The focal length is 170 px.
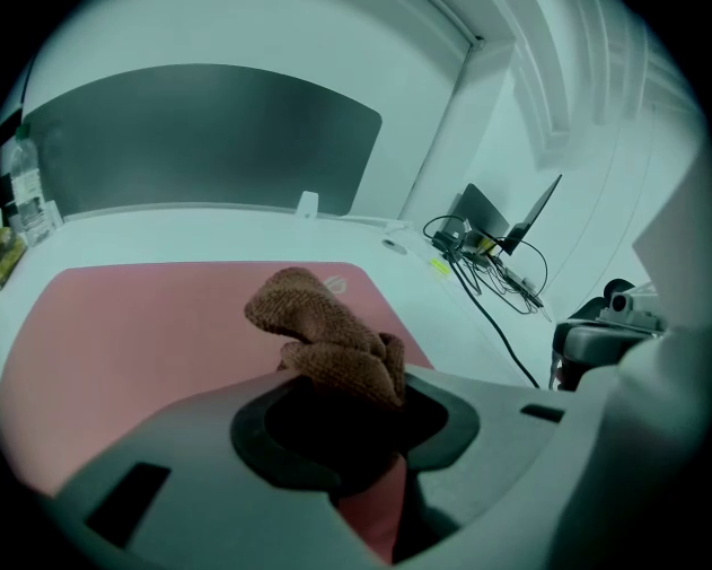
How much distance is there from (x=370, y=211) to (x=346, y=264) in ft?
1.866

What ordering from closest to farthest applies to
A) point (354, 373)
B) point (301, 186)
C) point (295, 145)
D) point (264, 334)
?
point (354, 373) < point (264, 334) < point (295, 145) < point (301, 186)

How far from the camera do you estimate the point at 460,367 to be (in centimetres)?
16.9

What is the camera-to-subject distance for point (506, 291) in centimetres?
48.5

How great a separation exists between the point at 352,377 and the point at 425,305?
208 millimetres

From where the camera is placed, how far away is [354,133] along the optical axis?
10.42 inches

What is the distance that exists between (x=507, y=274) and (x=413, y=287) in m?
0.740

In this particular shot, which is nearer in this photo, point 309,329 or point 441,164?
point 309,329

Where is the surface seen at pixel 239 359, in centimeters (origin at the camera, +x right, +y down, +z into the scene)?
(-8.4, 5.4, 10.4)

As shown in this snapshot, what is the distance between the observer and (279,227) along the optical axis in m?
0.275

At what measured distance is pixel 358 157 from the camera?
303 mm

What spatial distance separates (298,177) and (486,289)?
546mm

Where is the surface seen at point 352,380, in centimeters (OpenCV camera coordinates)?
(-0.1, 3.9, 6.4)

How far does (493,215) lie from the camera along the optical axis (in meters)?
0.718

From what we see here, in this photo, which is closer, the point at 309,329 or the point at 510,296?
the point at 309,329

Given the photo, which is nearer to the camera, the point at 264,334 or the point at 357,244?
the point at 264,334

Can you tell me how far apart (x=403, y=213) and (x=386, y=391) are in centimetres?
86.7

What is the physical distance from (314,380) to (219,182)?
13.74 inches

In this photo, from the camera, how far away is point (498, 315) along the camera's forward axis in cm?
32.2

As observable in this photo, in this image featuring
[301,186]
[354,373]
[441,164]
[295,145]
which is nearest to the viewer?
[354,373]

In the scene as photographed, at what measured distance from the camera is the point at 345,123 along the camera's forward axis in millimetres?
245

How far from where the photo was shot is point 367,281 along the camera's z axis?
23.5 cm

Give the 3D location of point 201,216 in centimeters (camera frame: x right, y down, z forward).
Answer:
(-26.7, -11.8, 22.1)
